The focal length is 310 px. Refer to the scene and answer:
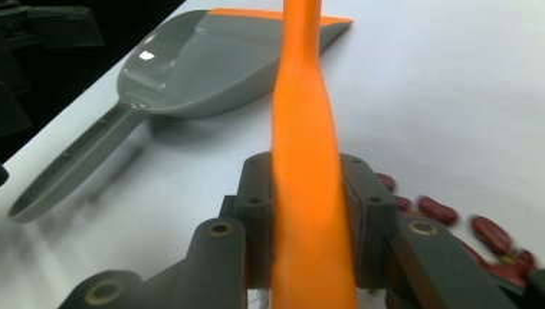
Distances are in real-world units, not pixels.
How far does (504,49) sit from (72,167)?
10.47 inches

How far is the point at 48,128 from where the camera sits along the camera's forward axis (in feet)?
1.176

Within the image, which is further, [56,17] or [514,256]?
[56,17]

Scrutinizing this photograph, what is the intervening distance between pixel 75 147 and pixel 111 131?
2.9 cm

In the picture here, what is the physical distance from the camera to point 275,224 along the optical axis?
0.267 ft

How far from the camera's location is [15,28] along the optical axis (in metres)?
0.190

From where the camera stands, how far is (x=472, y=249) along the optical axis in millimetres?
117

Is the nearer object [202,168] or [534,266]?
[534,266]

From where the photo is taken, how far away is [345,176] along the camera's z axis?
0.089 meters

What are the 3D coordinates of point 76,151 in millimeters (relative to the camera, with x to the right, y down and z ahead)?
(-134, -2, 214)

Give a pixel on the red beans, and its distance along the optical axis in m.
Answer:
(491, 234), 0.116 m

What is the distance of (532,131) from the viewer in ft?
0.438

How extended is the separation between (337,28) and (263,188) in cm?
17.7

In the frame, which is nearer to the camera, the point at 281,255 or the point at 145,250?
the point at 281,255

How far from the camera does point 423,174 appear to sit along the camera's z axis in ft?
0.468

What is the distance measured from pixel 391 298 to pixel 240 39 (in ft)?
0.841

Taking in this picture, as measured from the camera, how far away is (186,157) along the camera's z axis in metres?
0.222

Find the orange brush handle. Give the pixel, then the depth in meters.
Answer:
(305,204), 0.082 meters

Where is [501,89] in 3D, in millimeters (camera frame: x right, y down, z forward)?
(111, -32, 151)
